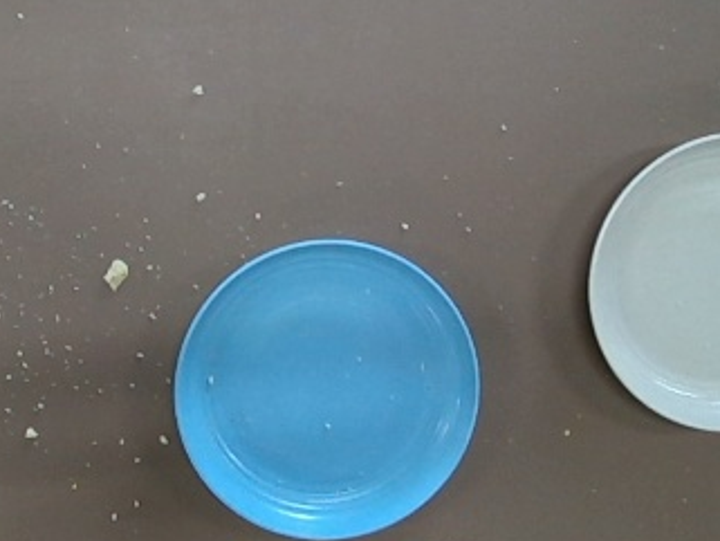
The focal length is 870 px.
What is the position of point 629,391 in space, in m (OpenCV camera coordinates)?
(0.174, 0.079, 0.602)

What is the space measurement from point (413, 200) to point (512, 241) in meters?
0.072

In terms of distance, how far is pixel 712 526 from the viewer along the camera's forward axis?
64.5cm

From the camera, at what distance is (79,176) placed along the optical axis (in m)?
0.546

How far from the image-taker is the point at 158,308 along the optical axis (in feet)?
1.853

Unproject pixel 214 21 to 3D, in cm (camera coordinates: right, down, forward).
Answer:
(-9.4, -16.1, 55.0)

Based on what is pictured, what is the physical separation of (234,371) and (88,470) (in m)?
0.120

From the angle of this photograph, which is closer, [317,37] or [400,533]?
[317,37]

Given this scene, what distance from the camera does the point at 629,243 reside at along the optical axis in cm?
60.2

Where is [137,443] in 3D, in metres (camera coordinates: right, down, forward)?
(-0.149, 0.116, 0.572)

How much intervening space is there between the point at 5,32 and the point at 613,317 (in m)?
0.439

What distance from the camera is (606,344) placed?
0.597 meters

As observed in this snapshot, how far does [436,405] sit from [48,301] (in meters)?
0.265

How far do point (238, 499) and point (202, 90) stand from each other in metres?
0.268

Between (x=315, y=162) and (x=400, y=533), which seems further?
(x=400, y=533)

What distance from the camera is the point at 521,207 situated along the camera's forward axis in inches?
23.56

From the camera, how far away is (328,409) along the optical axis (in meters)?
0.586

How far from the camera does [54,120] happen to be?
53.9cm

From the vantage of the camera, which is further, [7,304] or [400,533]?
[400,533]

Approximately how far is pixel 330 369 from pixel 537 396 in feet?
0.469

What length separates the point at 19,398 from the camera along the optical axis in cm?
55.5
